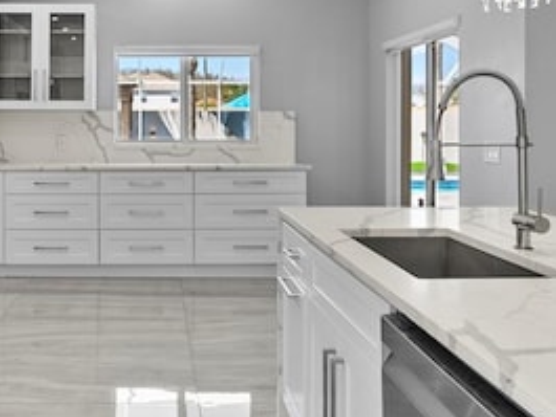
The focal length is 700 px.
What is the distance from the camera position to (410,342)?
1.44 metres

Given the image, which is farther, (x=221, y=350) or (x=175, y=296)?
(x=175, y=296)

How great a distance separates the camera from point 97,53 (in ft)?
19.2

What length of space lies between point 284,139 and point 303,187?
712 millimetres

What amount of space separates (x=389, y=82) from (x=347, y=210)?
3.22 metres

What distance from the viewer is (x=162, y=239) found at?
18.2 ft

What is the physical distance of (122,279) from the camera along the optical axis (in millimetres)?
5479

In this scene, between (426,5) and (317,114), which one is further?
(317,114)

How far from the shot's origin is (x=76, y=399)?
3130mm

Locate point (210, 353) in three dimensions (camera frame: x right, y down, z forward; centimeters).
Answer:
(-38, 76, 385)

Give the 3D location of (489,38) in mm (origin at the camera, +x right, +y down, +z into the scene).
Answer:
(1166, -965, 4054)

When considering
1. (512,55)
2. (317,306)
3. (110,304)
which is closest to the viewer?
(317,306)

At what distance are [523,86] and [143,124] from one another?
11.0 ft

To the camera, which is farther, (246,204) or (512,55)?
(246,204)

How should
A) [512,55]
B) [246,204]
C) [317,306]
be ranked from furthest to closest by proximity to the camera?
[246,204], [512,55], [317,306]

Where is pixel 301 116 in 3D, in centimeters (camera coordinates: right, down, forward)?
(19, -83, 625)

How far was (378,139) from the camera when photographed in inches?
238

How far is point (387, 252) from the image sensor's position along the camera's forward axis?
238cm

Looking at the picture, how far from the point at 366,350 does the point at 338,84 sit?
4737 mm

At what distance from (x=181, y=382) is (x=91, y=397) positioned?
17.5 inches

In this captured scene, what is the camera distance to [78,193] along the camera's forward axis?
5.40 m

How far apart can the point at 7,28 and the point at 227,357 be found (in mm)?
3386

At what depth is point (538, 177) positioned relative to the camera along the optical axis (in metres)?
3.85
